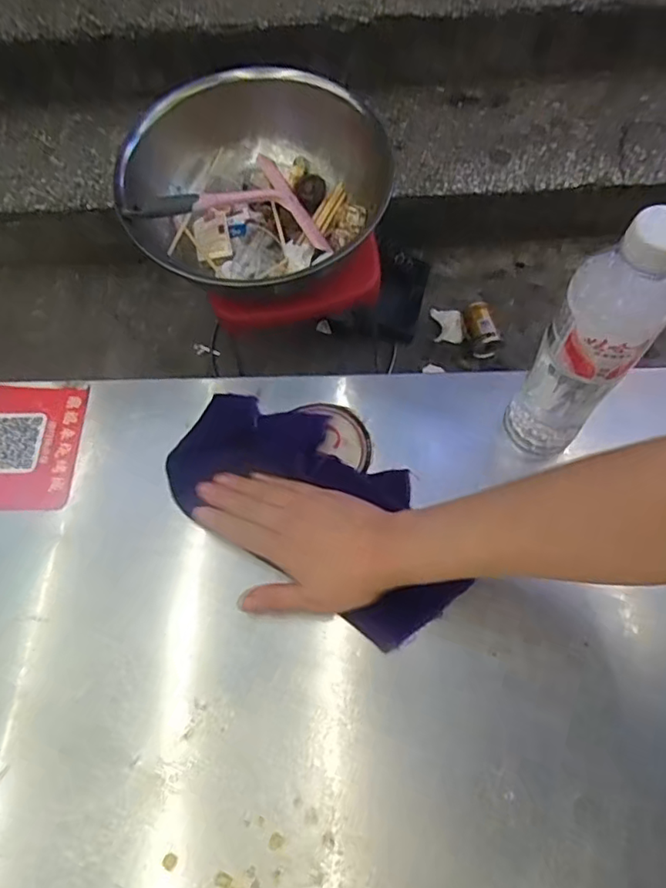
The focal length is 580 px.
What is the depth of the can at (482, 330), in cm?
109.8
